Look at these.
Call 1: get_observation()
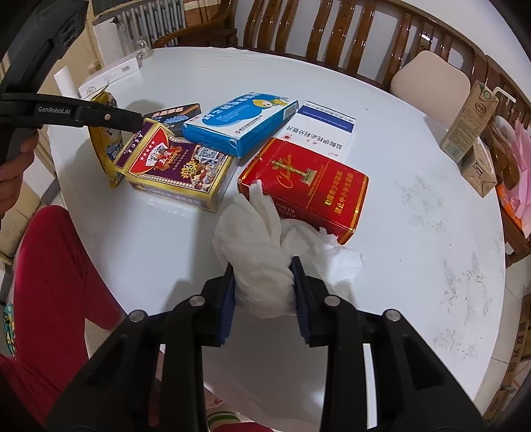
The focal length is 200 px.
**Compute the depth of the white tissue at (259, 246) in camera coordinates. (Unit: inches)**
The camera is 4.3in from the white tissue at (259, 246).

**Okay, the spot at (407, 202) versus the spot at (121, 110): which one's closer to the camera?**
The spot at (121, 110) sits closer.

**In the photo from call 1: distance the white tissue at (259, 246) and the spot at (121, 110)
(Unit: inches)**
Looks like 6.2in.

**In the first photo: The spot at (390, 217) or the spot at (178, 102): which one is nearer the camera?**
The spot at (390, 217) sits closer.

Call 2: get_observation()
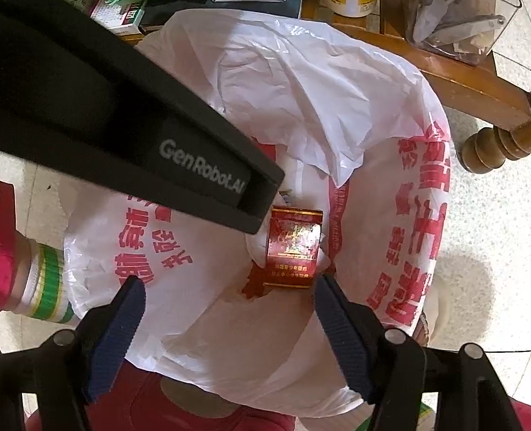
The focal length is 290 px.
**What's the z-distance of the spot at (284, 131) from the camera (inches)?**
The camera is 10.8in from the spot at (284, 131).

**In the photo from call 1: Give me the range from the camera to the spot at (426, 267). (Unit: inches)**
It's roughly 5.1in from the lens.

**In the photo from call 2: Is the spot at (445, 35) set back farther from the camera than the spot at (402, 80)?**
yes

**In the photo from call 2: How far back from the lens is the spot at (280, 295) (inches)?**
Looks like 12.1in.

